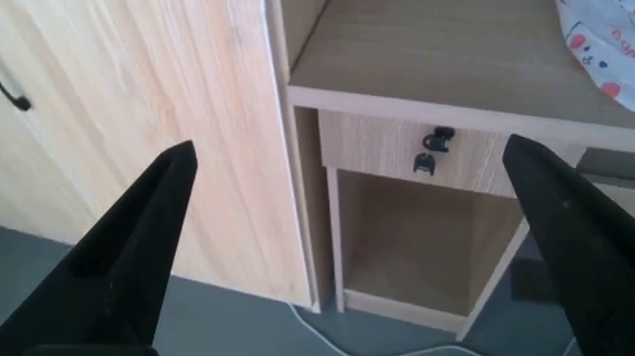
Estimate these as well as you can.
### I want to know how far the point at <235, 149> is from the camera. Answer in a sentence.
The photo places the point at <235, 149> at a depth of 57.1 centimetres.

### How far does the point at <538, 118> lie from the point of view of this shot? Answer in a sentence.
The point at <538, 118> is at a depth of 41.9 centimetres.

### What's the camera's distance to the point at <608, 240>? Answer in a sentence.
The distance between the lens and the point at <608, 240> is 9.4 centimetres.

